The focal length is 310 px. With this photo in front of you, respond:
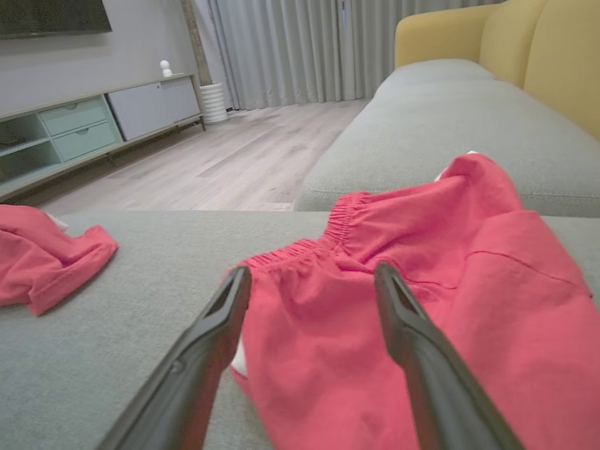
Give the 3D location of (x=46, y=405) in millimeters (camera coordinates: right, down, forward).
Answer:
(-161, 114, 185)

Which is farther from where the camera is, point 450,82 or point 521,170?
point 450,82

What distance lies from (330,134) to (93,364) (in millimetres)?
2193

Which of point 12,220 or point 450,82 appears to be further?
point 450,82

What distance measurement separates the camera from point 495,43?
1.659 m

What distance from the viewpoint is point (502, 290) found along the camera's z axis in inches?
6.76

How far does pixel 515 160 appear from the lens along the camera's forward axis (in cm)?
48.2

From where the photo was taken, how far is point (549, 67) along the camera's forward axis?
0.945 m

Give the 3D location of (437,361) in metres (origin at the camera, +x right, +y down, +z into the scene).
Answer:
(0.033, 0.032, 0.069)

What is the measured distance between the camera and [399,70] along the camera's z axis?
2.046 m

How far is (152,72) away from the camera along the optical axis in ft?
9.323

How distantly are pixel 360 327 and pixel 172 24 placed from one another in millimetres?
3652

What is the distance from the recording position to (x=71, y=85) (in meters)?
2.216

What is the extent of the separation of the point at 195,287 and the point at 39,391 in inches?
4.88

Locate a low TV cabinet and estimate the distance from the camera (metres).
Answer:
(33, 131), 1.789 metres

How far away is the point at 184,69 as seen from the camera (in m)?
3.186

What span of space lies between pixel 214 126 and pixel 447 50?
212.7cm

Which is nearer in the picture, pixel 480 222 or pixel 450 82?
pixel 480 222
